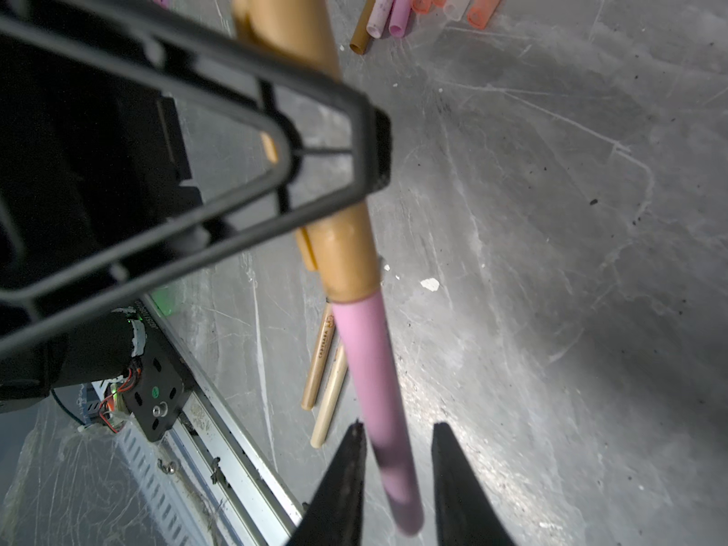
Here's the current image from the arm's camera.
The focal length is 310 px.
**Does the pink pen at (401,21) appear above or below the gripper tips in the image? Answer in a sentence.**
The pink pen at (401,21) appears above the gripper tips in the image.

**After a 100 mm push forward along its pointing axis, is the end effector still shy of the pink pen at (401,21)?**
yep

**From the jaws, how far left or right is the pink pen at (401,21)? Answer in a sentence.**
I need to move sideways to line up with the pink pen at (401,21), and the move is 7 mm right.

